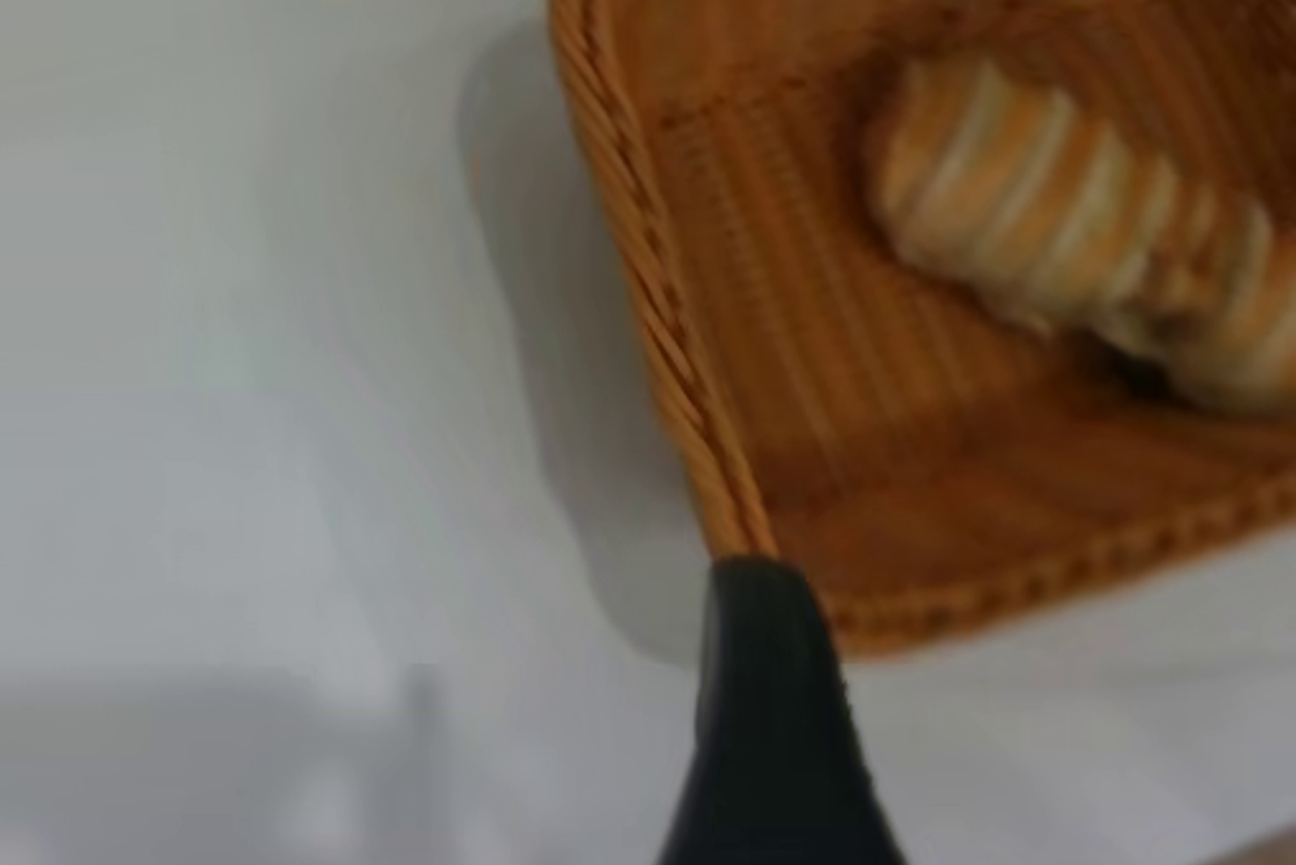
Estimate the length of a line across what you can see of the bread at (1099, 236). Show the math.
Physical size ≈ 6.1 cm
Edge pixels: (1045, 334), (1152, 143)
Size in the image = √((1152 - 1045)² + (334 - 143)²) = 219 px
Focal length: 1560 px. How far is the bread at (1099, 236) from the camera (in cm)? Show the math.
Distance = focal length · physical size / size in the image = 1560 · 6.1 / 219 = 43.5 cm
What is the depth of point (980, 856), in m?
0.086
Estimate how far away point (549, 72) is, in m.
0.476
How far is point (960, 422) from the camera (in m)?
0.459
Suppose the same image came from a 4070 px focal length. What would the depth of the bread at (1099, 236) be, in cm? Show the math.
Distance = focal length · physical size / size in the image = 4070 · 6.1 / 219 = 113.4 cm
